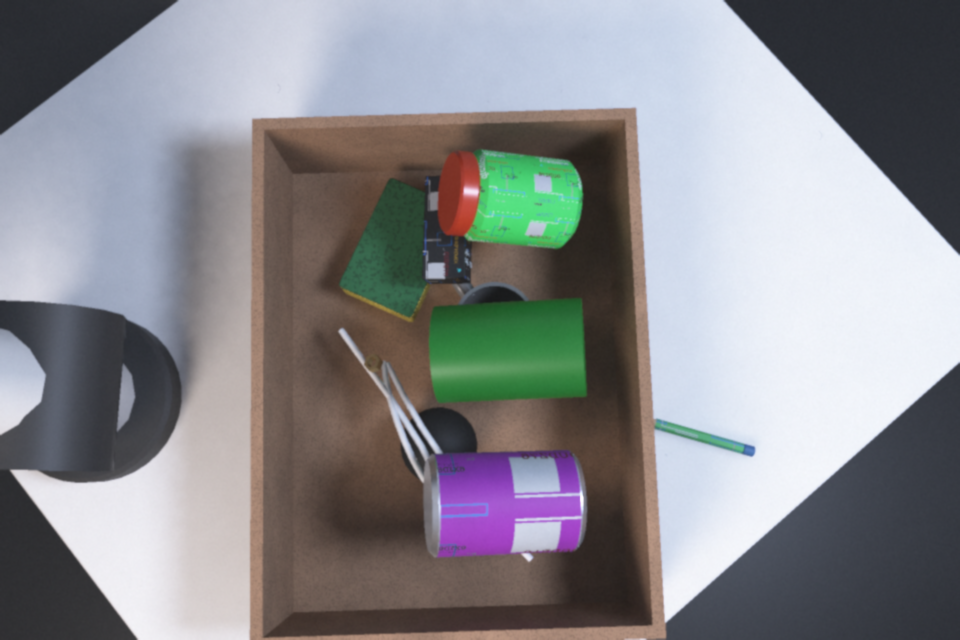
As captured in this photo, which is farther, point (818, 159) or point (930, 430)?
point (930, 430)

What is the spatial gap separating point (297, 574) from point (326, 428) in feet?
0.41

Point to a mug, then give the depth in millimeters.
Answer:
(508, 351), 680 millimeters

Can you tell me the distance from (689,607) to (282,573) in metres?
0.94

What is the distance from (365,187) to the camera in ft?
2.81

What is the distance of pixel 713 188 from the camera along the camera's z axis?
860 mm

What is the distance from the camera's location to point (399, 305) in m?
0.81

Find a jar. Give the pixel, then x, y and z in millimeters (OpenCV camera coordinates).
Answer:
(509, 198), at (22, -89, 699)

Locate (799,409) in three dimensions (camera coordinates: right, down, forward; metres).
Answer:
(0.278, 0.078, 0.832)

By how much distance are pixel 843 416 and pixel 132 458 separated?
60.6cm

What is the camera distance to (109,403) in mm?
714

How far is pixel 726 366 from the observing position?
0.84m

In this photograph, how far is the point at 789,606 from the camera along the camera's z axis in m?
1.52

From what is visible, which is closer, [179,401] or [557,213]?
[557,213]

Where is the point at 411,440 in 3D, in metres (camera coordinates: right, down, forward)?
(-0.055, 0.097, 0.770)

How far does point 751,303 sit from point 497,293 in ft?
0.76

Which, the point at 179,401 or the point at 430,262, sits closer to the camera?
the point at 430,262

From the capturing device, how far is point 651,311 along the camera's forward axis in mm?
844

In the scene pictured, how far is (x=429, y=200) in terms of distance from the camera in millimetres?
764
